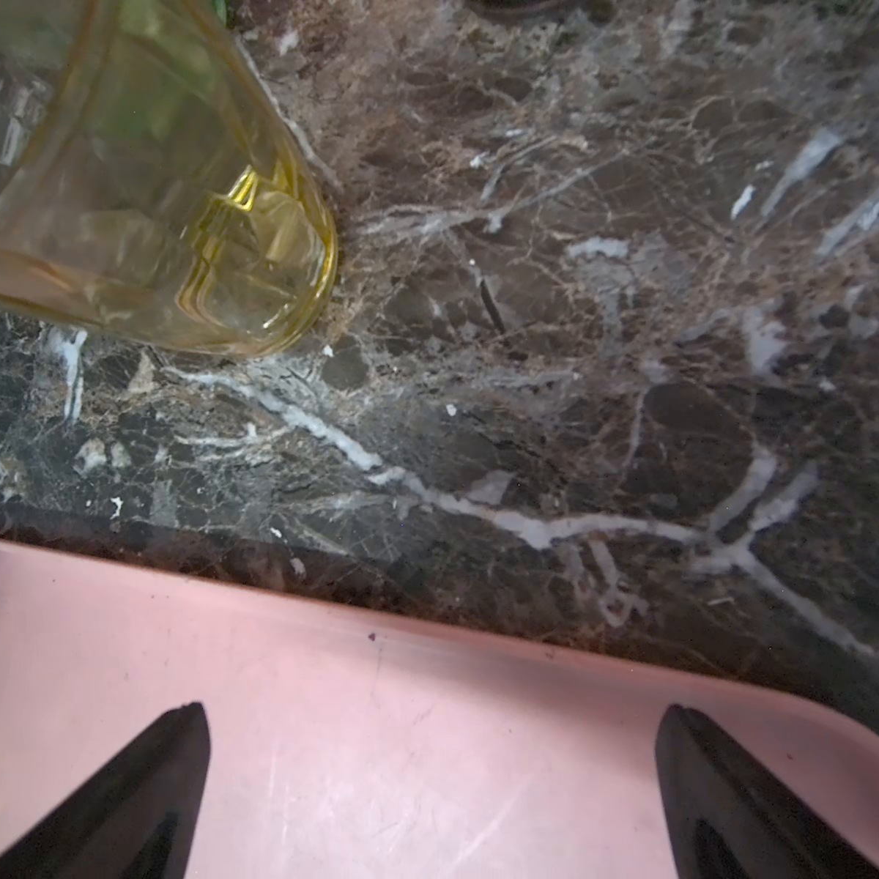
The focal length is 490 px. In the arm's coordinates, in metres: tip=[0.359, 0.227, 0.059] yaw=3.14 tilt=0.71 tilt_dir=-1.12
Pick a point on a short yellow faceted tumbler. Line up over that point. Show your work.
Short yellow faceted tumbler: at (50, 157)
Spot straight below the gripper: (477, 681)
Offset right in the image ≈ -0.042 m
Offset up in the image ≈ 0.090 m
Image right, in the arm's axes = (cos(yaw), sin(yaw)) = (cos(3.14), sin(3.14)) = (-1.000, 0.002)
Image up, in the arm's axes = (-sin(yaw), cos(yaw)) = (-0.002, -1.000)
Move = offset right × image right + offset up × image up = -0.042 × (-1.000, 0.002) + 0.090 × (-0.002, -1.000) = (0.042, -0.090) m
Target = tip + move = (0.359, 0.227) + (0.042, -0.090) = (0.401, 0.137) m
Length of the move = √(0.042² + (-0.090)²) = 0.099 m
Already lined up (within 0.02 m)? 0.099 ≥ 0.02, so no
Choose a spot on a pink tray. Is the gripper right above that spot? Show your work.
Pink tray: at (422, 748)
Spot straight below the gripper: (477, 681)
Offset right in the image ≈ -0.017 m
Offset up in the image ≈ -0.018 m
Image right, in the arm's axes = (cos(yaw), sin(yaw)) = (cos(3.14), sin(3.14)) = (-1.000, 0.002)
Image up, in the arm's axes = (-sin(yaw), cos(yaw)) = (-0.002, -1.000)
Move = offset right × image right + offset up × image up = -0.017 × (-1.000, 0.002) + (-0.018) × (-0.002, -1.000) = (0.017, 0.018) m
Target = tip + move = (0.359, 0.227) + (0.017, 0.018) = (0.376, 0.245) m
Length of the move = √(0.017² + 0.018²) = 0.025 m
Lined up (within 0.02 m)? 0.025 ≥ 0.02, so no
